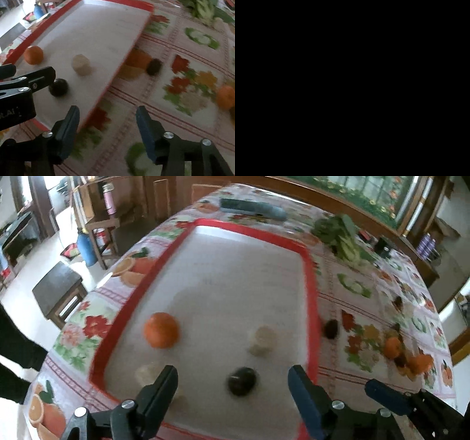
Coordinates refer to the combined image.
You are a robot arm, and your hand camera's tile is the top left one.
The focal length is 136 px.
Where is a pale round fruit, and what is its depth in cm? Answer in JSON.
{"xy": [81, 64], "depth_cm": 17.8}
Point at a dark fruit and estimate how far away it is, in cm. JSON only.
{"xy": [58, 88], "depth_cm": 17.2}
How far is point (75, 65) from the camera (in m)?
0.18
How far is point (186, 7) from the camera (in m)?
0.28
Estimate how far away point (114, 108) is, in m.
0.17
